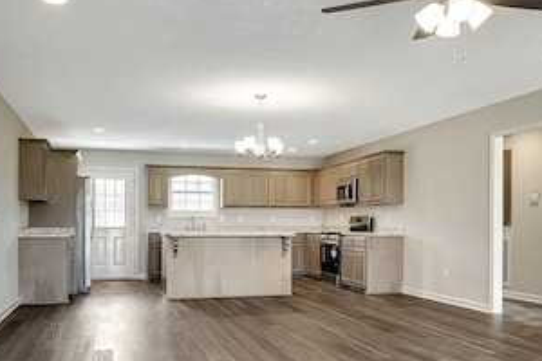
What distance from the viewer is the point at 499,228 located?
5716 mm

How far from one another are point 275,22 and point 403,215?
479cm

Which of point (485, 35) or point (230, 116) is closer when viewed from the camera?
point (485, 35)

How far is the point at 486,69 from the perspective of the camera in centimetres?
458

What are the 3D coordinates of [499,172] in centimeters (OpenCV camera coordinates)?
(261, -6, 583)

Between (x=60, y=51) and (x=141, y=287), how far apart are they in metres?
4.64

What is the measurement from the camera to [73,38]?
12.4 feet

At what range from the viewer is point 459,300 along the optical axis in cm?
623

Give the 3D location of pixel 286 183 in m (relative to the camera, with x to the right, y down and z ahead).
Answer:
(0.29, 0.10, 9.79)

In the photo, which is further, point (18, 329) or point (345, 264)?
point (345, 264)

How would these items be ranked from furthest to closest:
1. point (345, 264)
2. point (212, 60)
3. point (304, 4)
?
point (345, 264) > point (212, 60) > point (304, 4)

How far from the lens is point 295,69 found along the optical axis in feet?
14.8

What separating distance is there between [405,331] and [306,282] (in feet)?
13.3

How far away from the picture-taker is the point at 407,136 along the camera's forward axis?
7.48 metres

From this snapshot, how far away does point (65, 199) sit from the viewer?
277 inches

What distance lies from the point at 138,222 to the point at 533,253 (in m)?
6.37

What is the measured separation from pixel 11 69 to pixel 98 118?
1.98 metres

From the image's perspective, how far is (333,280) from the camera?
8766 millimetres

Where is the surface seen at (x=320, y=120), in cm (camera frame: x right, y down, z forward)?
(64, -76, 669)

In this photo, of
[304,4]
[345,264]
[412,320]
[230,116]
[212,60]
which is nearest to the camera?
[304,4]

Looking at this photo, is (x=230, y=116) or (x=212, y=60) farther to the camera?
(x=230, y=116)

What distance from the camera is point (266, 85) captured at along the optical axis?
198 inches

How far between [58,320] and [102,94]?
2.39 meters
